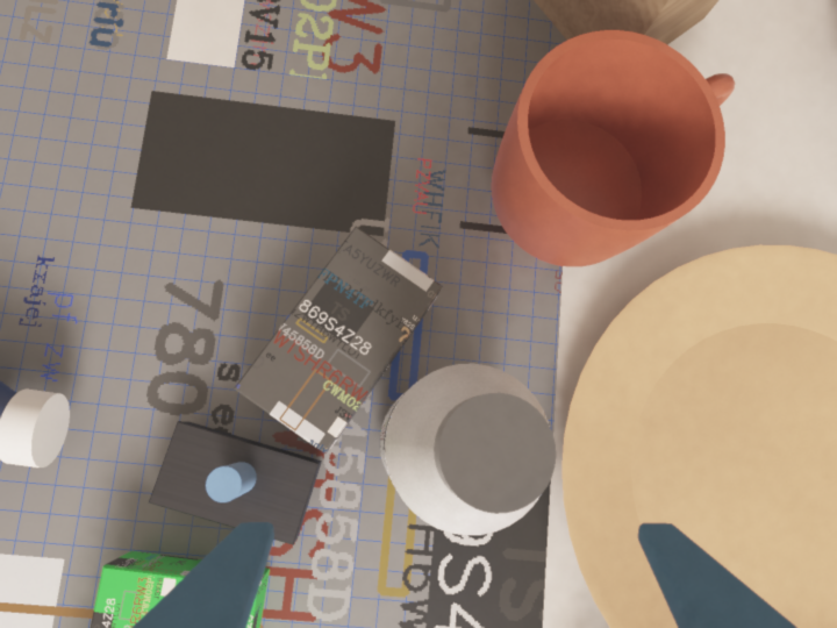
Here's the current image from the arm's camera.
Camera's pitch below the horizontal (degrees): 79 deg
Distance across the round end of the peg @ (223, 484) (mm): 13 millimetres
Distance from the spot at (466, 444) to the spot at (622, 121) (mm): 223 millimetres
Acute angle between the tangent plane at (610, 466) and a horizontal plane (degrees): 18 deg
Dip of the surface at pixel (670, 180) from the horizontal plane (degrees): 88 deg
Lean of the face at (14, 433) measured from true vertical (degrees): 82 deg
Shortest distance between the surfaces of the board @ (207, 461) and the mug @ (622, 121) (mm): 139 millimetres
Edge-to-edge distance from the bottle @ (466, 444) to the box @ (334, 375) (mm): 12 millimetres
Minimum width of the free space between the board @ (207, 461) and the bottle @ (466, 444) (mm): 27 millimetres
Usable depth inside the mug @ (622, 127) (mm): 67 millimetres
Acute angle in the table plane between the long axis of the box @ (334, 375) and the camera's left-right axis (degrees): 55 deg
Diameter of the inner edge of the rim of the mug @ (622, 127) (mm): 78 millimetres
